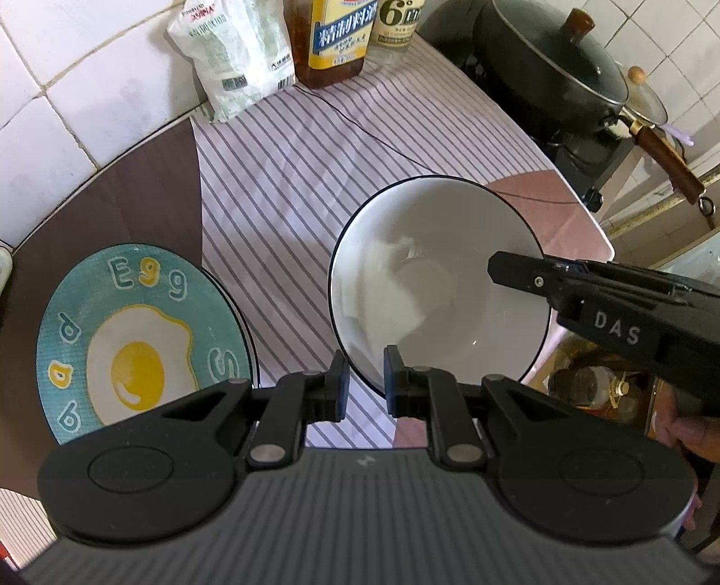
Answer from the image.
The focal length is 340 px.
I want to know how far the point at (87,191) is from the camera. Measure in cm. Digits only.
25.6
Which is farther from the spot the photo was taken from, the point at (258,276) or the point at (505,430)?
point at (258,276)
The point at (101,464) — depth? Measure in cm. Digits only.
4.5
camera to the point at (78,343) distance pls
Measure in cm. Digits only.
20.0
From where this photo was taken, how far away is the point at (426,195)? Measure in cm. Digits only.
16.2
